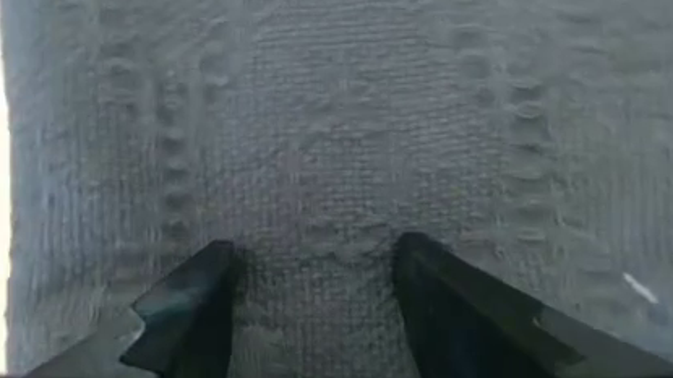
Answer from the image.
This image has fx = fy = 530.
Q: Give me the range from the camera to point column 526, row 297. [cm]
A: 8.2 centimeters
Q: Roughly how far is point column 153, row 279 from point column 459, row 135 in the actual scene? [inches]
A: 2.6 inches
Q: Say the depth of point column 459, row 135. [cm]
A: 10.7 centimeters
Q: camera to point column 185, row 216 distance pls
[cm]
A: 10.3 centimeters
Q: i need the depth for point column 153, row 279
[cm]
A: 10.2 centimeters
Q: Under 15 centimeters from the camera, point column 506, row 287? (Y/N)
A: Y
